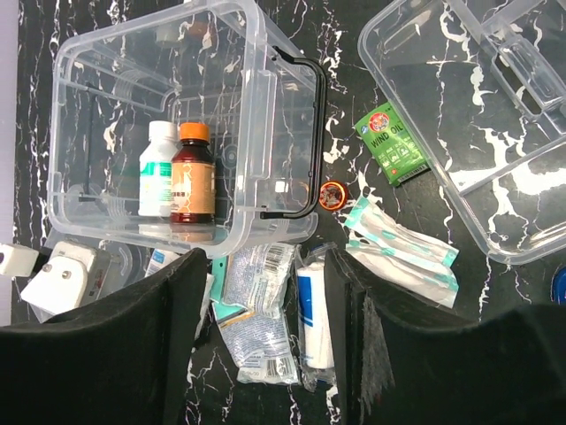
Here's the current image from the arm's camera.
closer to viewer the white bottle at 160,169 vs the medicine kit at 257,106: the medicine kit
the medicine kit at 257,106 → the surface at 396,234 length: 15 cm
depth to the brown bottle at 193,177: 33 cm
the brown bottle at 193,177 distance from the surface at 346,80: 16 cm
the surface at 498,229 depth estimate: 24 cm
